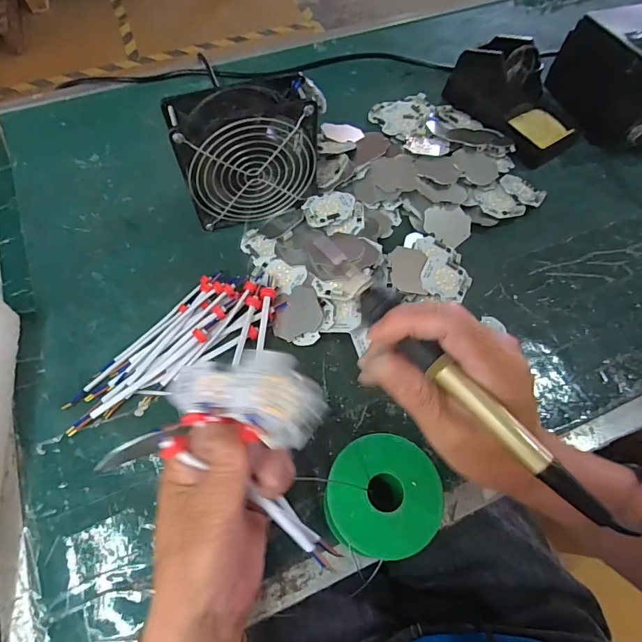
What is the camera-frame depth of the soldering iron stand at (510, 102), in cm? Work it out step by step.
Edges: (477, 47), (536, 168)
Real span across the view ≈ 15.2 cm
Span in pixels = √((536 − 477)² + (168 − 47)²) = 135 px
Focal length ≈ 400 px
Depth = focal length × real span / span in pixels = 400 × 15.2 / 135 = 45.0 cm
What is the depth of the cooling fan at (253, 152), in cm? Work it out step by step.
Edges: (170, 144), (325, 110)
Real span across the view ≈ 14.4 cm
Span in pixels = √((325 − 170)² + (144 − 110)²) = 159 px
Depth = focal length × real span / span in pixels = 400 × 14.4 / 159 = 36.2 cm
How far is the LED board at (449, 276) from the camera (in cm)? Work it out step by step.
Edges: (422, 270), (467, 290)
Real span across the view ≈ 4.7 cm
Span in pixels = √((467 − 422)² + (290 − 270)²) = 49 px
Depth = focal length × real span / span in pixels = 400 × 4.7 / 49 = 38.4 cm
